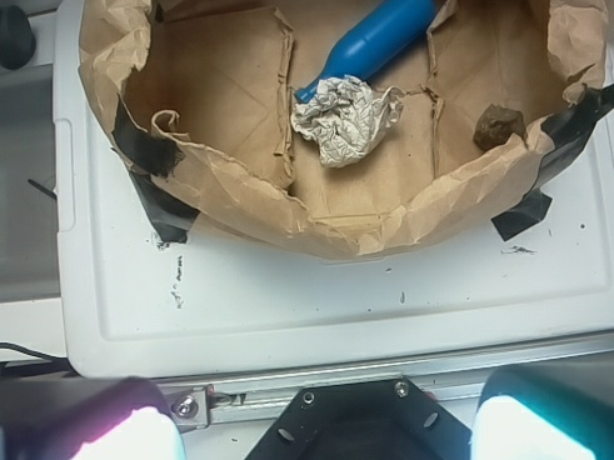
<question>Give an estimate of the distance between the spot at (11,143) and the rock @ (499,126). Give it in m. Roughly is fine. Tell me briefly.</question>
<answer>The distance is about 0.42 m.</answer>
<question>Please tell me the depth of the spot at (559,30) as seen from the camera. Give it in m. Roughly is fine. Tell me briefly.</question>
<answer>Its depth is about 0.19 m.</answer>
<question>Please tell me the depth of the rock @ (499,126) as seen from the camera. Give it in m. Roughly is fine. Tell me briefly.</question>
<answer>Close to 0.26 m.</answer>
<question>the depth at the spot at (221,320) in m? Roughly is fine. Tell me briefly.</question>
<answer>Depth: 0.28 m.</answer>
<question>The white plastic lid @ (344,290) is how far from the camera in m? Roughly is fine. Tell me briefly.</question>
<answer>Around 0.28 m.</answer>
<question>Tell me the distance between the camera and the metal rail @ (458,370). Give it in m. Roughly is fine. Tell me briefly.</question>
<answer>The camera is 0.27 m from the metal rail @ (458,370).</answer>
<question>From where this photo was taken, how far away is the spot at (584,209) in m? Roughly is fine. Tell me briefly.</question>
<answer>About 0.29 m from the camera.</answer>
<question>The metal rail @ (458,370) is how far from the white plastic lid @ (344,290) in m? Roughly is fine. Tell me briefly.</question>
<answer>Close to 0.10 m.</answer>
